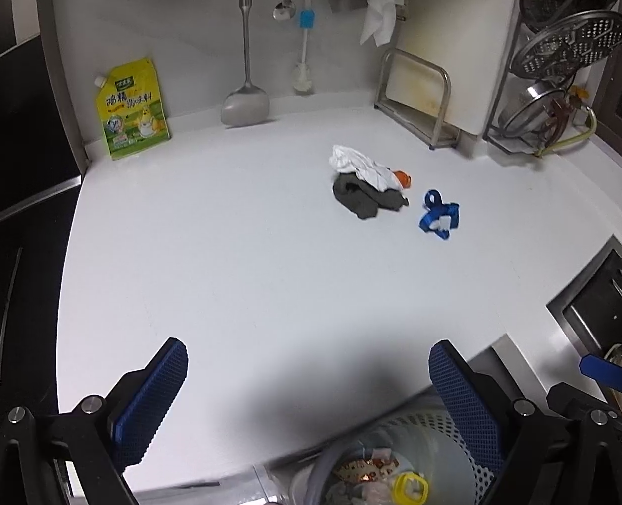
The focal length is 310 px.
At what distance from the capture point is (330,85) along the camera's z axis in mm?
616

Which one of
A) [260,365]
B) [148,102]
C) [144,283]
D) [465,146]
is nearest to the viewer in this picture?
[260,365]

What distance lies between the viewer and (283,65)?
0.54 metres

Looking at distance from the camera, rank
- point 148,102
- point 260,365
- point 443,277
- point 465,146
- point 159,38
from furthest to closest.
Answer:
point 465,146 → point 148,102 → point 159,38 → point 443,277 → point 260,365

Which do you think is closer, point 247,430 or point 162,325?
point 247,430

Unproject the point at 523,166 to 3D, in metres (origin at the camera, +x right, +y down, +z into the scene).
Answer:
(0.505, -0.205, 0.579)

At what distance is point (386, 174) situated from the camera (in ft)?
1.38

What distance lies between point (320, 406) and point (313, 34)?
63.5 cm

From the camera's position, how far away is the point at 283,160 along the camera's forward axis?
0.49m

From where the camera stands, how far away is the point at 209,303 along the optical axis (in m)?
0.30

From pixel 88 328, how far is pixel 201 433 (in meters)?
0.17

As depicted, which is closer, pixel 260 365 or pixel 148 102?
pixel 260 365

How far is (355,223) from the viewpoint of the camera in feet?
1.29

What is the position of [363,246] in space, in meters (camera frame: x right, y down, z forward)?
(0.064, -0.008, 0.368)

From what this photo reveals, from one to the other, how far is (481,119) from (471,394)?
1.712 ft

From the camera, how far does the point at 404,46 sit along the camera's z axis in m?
0.54

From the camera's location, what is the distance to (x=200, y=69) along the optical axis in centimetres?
47.8

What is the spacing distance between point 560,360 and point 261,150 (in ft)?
1.82

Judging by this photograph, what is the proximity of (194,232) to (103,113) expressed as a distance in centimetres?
33.2

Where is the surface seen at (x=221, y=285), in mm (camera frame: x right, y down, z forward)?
(-96, 35, 316)

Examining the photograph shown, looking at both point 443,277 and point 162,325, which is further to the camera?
point 443,277

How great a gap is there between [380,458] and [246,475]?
0.33 m

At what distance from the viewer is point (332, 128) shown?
581 millimetres
